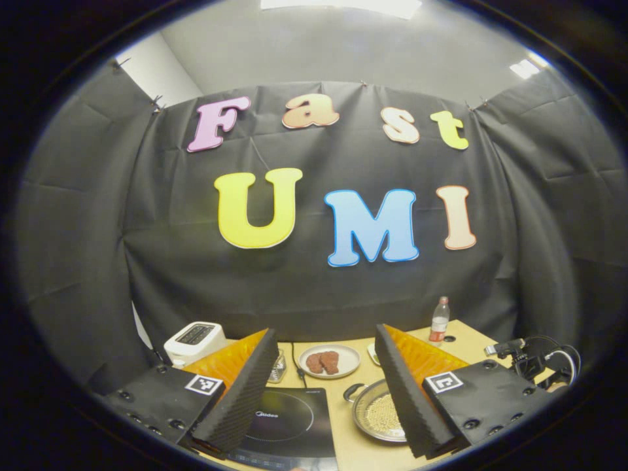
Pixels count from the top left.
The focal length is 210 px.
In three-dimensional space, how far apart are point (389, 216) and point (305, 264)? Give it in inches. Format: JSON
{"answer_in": 15.9}
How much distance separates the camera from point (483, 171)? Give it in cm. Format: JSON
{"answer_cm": 87.2}
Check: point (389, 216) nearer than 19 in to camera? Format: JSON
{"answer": false}
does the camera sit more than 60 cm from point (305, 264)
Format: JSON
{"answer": true}
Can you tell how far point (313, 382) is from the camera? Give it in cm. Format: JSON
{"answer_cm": 49.6}
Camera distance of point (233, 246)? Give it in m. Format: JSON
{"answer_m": 0.777}
